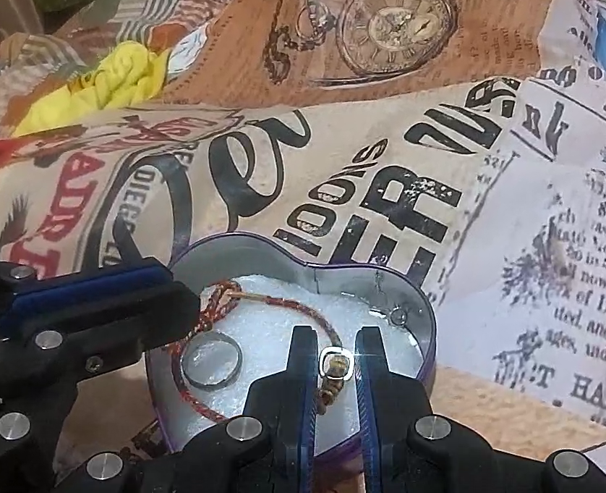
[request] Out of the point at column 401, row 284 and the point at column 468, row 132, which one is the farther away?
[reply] The point at column 468, row 132.
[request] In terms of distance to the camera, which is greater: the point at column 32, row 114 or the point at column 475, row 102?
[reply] The point at column 32, row 114.
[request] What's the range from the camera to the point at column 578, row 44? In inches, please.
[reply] Approximately 12.6 inches.
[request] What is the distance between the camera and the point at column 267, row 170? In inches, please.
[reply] Approximately 10.2 inches.
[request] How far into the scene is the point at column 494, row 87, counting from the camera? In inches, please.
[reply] Approximately 10.4 inches.
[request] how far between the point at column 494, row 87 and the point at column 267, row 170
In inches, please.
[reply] Approximately 6.3 inches.
